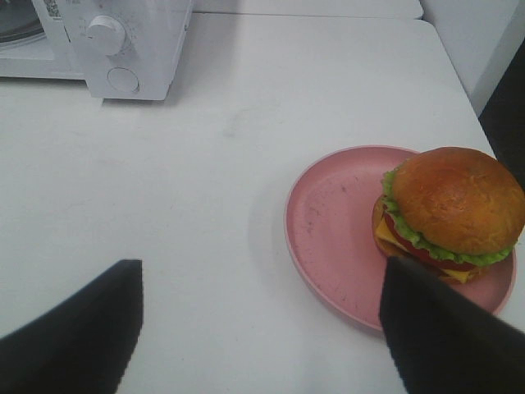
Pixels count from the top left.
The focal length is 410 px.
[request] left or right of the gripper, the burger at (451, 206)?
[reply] right
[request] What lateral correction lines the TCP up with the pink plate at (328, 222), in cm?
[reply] 7.1 cm to the right
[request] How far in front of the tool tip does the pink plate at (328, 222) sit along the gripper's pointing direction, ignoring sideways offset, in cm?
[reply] approx. 26.3 cm
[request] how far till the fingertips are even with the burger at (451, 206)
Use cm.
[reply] approx. 17.6 cm
